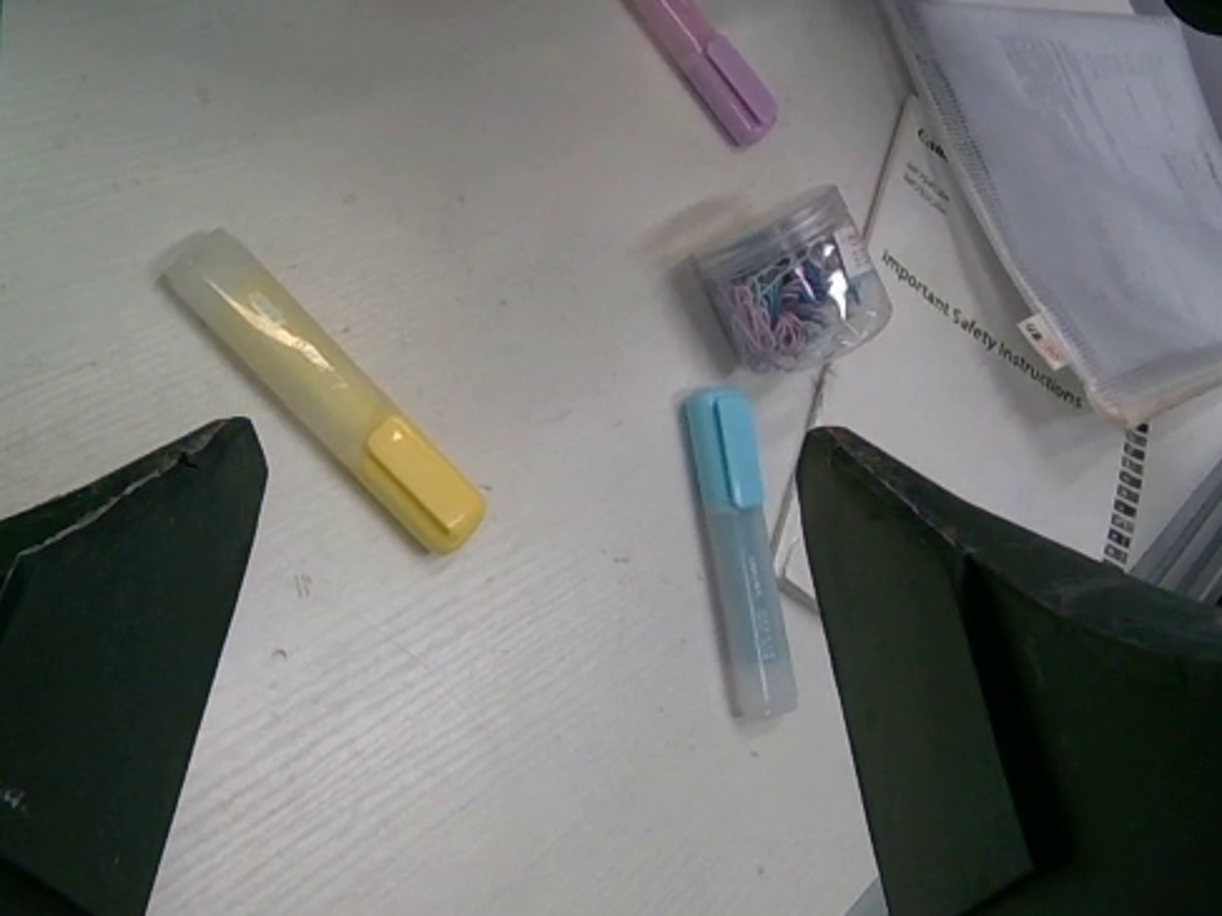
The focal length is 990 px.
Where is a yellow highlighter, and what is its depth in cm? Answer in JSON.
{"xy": [214, 274], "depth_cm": 28.2}
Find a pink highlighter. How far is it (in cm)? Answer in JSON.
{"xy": [726, 86], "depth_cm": 40.5}
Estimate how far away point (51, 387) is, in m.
0.261
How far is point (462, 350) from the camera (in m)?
0.327
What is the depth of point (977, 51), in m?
0.513
